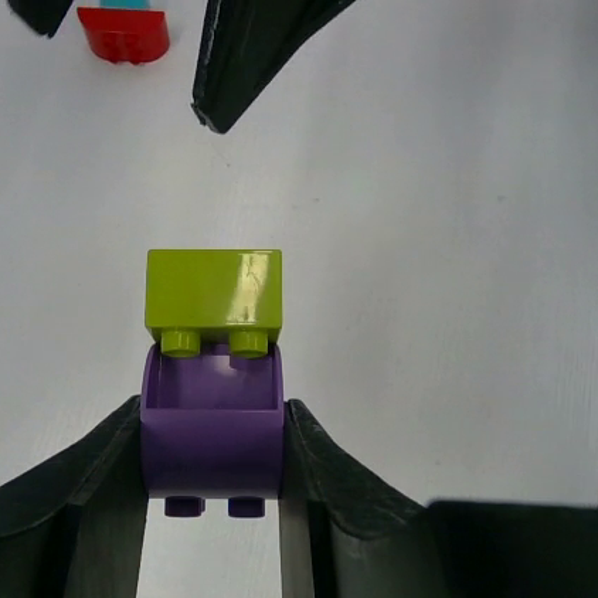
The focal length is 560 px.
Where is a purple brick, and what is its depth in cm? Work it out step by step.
Pixel: (213, 404)
Opposite edges: (210, 498), (214, 347)
Size in pixels = sqrt((214 - 210)^2 + (498 - 347)^2) = 151 px
Real size: about 3.5 cm
Distance = focal length * real size / size in pixels = 560 * 3.5 / 151 = 13.0 cm
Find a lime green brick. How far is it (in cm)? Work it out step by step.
Pixel: (206, 296)
Opposite edges: (146, 303), (281, 303)
Size in pixels = 281 - 146 = 135 px
Real size: about 3.0 cm
Distance = focal length * real size / size in pixels = 560 * 3.0 / 135 = 12.4 cm
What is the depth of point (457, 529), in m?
0.036
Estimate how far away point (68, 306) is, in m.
0.383
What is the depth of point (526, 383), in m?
0.368
